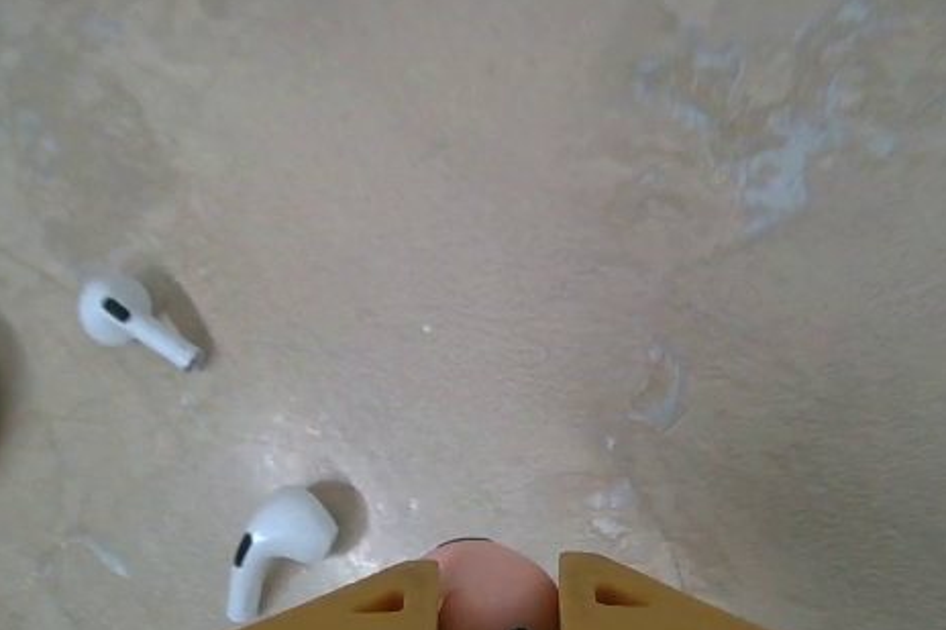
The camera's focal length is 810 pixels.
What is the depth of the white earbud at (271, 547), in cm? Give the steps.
Real size ≈ 2.6 cm
Endpoints: (228, 586), (321, 504)
Size in the image = √((321 − 228)² + (586 − 504)²) = 124 px
Distance from the camera = focal length × real size / size in the image = 810 × 2.6 / 124 = 17.0 cm
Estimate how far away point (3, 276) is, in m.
0.208
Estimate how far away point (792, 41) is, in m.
0.147
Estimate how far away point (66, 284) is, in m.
0.200
